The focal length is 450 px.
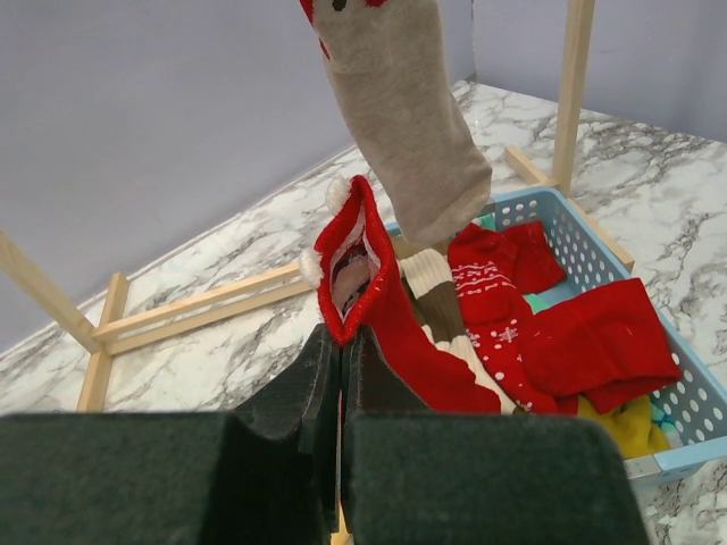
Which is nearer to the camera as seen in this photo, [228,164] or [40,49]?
[40,49]

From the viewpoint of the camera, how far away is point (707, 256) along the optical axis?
0.468 meters

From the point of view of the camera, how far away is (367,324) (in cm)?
14.1

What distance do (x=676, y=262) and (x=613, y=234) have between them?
7.2 centimetres

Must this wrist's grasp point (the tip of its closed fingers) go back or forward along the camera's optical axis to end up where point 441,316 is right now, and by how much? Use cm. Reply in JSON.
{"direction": "forward", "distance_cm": 26.4}

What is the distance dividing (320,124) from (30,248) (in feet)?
1.484

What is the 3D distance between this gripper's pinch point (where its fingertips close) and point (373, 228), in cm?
3.9

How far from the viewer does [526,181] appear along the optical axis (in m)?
0.613

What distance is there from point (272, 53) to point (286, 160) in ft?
0.534

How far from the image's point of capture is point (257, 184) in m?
0.722

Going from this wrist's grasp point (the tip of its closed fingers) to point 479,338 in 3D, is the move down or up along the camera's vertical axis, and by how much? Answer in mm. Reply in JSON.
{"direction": "down", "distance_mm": 35}

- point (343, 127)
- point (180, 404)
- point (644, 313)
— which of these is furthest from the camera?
point (343, 127)

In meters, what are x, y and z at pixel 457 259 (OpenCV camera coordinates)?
(0.092, -0.019, 0.458)

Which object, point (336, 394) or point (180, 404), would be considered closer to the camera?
point (336, 394)

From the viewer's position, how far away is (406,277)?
1.479 ft

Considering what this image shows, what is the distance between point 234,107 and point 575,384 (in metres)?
0.564

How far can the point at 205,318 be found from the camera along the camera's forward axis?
535mm

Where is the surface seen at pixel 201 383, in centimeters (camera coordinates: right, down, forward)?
(-18.2, 11.5, 48.6)

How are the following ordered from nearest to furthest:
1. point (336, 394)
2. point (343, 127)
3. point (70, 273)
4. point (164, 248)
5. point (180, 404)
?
1. point (336, 394)
2. point (180, 404)
3. point (70, 273)
4. point (164, 248)
5. point (343, 127)

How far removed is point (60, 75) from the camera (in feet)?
1.625

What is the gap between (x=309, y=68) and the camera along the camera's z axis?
2.240 ft

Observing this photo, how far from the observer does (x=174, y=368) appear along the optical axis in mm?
509

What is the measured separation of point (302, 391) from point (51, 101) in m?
0.584

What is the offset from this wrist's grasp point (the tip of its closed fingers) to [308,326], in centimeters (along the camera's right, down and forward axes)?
(-6.1, 3.7, 36.4)

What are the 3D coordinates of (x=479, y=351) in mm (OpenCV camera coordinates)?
(97, 63, 384)

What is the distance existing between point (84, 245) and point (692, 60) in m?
0.870
